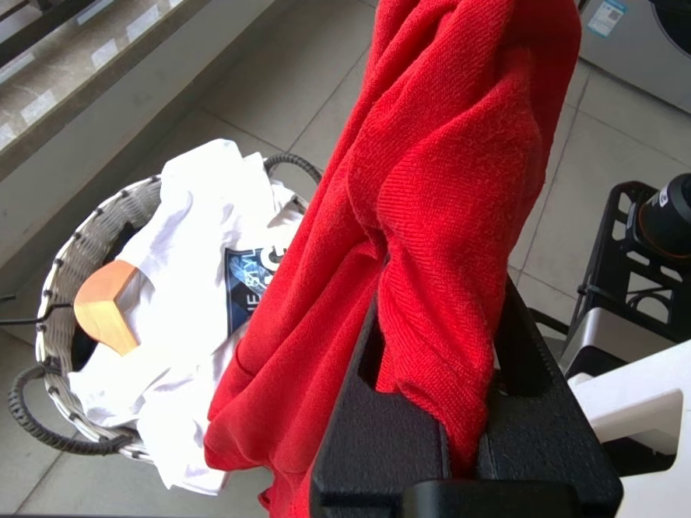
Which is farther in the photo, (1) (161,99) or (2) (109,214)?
(1) (161,99)

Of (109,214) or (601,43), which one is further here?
(601,43)

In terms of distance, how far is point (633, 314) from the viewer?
560 mm

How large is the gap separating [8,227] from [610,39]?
145.2 centimetres

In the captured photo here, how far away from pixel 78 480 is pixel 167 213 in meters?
0.47

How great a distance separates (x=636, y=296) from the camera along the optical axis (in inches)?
23.57

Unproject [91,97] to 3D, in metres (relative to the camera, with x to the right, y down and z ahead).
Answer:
(-0.408, -0.261, 0.860)

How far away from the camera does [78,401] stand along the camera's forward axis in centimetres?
58.0

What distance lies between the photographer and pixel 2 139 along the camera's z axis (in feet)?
2.52

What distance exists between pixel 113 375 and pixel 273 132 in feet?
2.44

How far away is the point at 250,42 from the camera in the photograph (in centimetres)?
128.3

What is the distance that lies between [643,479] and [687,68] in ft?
4.41

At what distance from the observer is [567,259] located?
3.725ft

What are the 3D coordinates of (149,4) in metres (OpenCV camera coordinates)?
(-0.346, -0.456, 0.941)

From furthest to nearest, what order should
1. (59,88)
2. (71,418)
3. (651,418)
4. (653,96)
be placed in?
(653,96) → (59,88) → (71,418) → (651,418)

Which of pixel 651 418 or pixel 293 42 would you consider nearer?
pixel 651 418

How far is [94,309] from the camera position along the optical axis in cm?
61.0

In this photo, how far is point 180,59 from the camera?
1047mm

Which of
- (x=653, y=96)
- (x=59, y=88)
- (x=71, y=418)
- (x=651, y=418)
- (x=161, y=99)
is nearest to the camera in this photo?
(x=651, y=418)

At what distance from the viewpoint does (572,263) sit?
113.2 centimetres

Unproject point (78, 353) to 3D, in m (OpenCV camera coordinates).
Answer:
(-0.312, 0.112, 0.626)

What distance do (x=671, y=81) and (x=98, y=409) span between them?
1.53 meters

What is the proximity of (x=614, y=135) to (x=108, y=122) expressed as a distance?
48.50 inches
